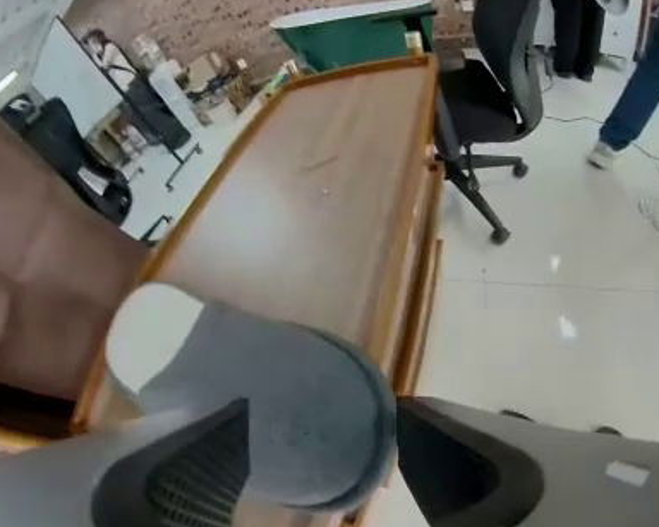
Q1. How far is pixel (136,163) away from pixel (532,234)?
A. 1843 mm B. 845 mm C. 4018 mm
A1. C

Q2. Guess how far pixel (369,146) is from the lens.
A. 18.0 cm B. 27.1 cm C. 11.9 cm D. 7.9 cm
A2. B

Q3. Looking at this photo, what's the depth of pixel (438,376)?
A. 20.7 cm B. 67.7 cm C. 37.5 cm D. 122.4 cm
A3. B

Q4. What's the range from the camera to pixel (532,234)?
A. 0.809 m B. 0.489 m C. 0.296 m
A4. A

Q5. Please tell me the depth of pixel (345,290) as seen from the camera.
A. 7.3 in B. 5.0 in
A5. A

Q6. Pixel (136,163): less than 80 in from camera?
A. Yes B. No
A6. B

